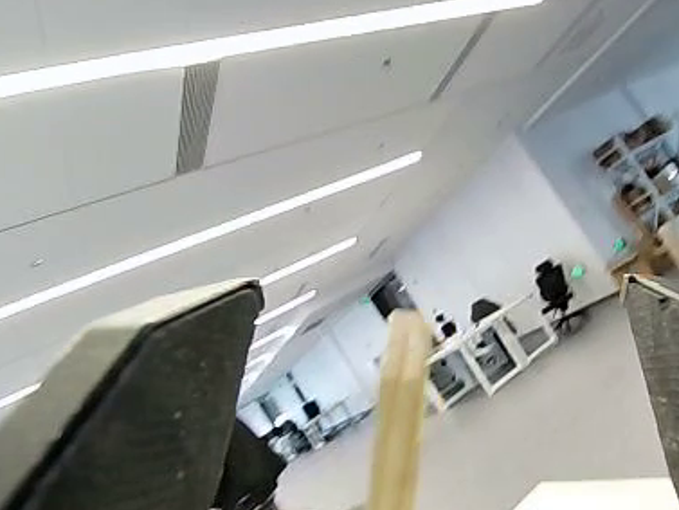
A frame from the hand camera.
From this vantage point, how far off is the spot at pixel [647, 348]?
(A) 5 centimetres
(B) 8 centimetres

B

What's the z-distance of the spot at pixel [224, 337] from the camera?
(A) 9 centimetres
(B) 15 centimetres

A

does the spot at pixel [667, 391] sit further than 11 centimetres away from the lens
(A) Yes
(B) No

B

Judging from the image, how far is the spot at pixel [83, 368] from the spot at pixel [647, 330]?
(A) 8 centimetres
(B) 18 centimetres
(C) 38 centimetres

A

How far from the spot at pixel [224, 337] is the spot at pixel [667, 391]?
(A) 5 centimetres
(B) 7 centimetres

B

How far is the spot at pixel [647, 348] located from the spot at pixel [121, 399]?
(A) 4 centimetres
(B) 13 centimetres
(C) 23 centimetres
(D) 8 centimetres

D

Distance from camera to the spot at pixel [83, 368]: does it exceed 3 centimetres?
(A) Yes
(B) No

A

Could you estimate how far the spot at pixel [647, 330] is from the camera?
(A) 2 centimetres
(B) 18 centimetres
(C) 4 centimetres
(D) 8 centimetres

D

